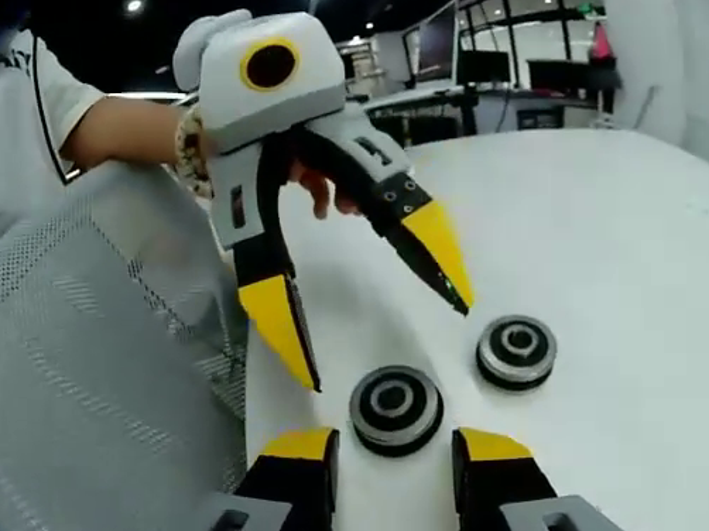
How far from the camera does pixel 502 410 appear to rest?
11.9cm

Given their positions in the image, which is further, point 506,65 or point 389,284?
point 506,65

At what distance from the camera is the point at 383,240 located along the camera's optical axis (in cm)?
27.7

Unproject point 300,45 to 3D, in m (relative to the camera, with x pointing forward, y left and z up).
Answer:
(0.108, 0.029, 0.100)

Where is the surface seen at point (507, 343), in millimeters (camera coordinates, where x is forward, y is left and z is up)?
(127, -73, -38)

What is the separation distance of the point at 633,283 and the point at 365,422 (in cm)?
21.6

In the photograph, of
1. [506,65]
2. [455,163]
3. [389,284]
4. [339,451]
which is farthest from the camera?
[506,65]

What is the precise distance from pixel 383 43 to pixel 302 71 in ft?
18.30

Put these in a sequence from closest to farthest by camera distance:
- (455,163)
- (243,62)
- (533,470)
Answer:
(533,470)
(243,62)
(455,163)

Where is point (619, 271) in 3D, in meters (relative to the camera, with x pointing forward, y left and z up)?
(0.165, -0.205, -0.001)

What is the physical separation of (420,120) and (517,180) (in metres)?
2.65

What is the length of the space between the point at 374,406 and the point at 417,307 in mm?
88

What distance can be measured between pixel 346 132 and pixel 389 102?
1.799 feet

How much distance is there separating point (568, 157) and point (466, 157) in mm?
189

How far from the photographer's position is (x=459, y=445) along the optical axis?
0.08m

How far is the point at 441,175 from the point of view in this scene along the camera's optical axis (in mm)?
397

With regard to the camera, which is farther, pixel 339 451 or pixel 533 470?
pixel 339 451

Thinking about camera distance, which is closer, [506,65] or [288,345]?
[288,345]

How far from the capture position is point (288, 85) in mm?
120

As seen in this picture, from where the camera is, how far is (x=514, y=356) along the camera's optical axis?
0.12 meters

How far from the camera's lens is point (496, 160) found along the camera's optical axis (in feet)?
1.38

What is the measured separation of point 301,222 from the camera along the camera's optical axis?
36.4cm

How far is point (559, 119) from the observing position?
5.244 ft
